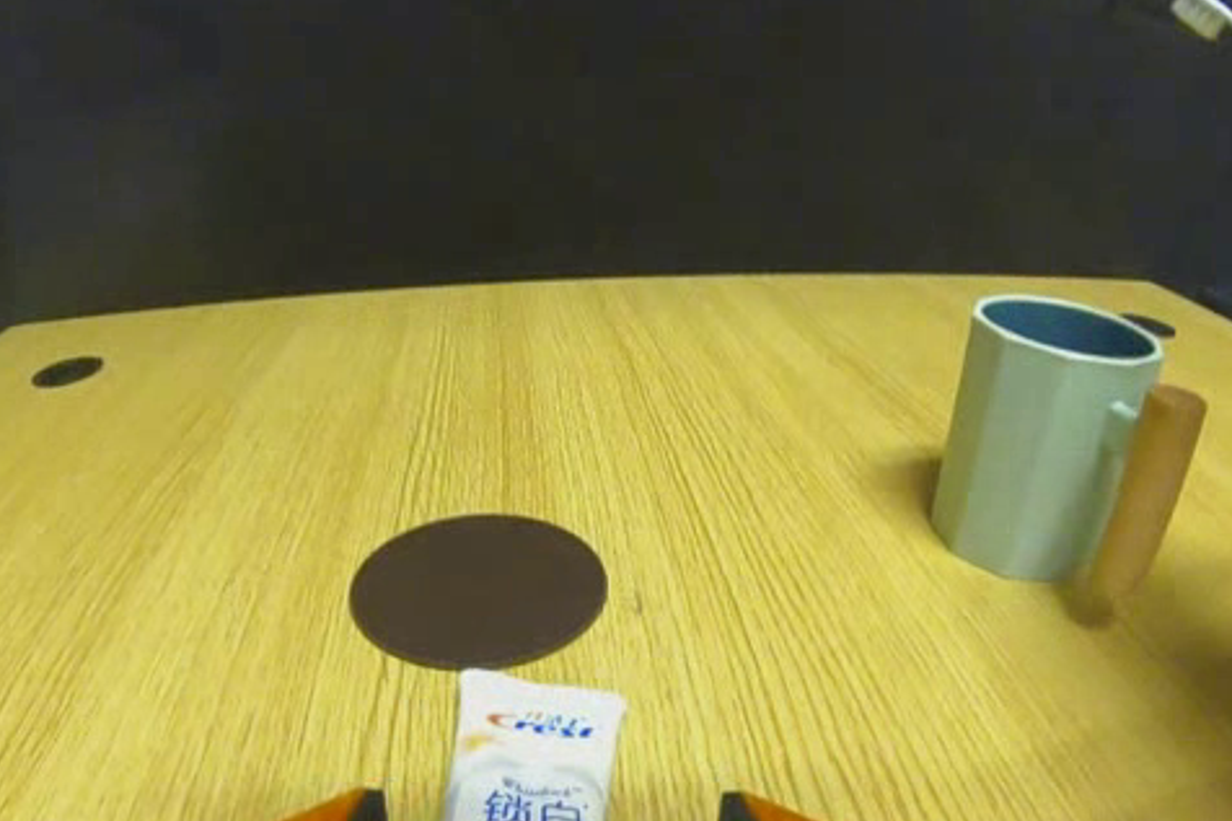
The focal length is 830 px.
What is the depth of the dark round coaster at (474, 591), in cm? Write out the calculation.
Physical size ≈ 9.6 cm
Edges: (350, 591), (606, 591)
Size in the image = 606 - 350 = 256 px
Depth = focal length × physical size / size in the image = 830 × 9.6 / 256 = 31.1 cm
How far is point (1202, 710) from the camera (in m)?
0.210
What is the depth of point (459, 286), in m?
0.652
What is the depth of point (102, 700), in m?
0.244
